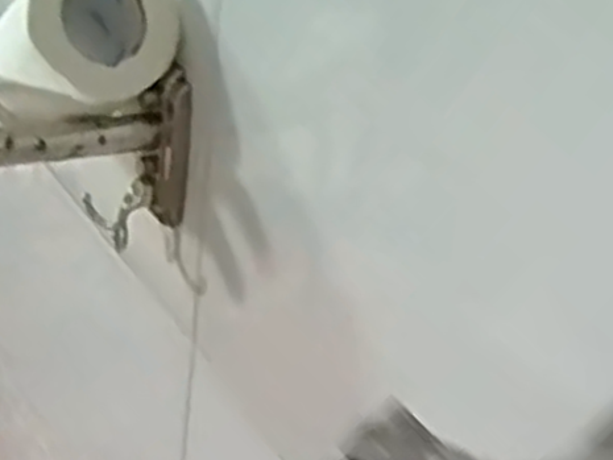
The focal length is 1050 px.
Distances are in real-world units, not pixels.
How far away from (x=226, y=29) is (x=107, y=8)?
2.18 inches

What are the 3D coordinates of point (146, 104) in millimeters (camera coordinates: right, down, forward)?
(-75, -59, 489)

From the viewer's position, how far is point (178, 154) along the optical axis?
1.645ft

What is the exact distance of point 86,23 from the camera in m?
0.467

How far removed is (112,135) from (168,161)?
3.1 cm

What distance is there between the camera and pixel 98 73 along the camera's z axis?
460 millimetres

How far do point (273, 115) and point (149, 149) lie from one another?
0.063 meters

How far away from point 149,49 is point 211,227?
3.39 inches

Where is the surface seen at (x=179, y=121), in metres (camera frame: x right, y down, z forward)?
(-0.059, -0.051, 0.492)

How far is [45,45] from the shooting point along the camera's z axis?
0.453 m

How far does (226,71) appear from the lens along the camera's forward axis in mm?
465

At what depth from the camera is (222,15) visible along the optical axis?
44.8cm

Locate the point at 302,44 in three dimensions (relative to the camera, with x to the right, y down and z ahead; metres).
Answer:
(-0.002, -0.084, 0.479)

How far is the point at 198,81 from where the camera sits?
477mm

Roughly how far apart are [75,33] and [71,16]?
0.011m

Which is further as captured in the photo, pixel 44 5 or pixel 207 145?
pixel 207 145

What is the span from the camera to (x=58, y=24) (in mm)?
451

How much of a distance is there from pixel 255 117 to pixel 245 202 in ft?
0.133

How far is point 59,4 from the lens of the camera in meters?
0.453
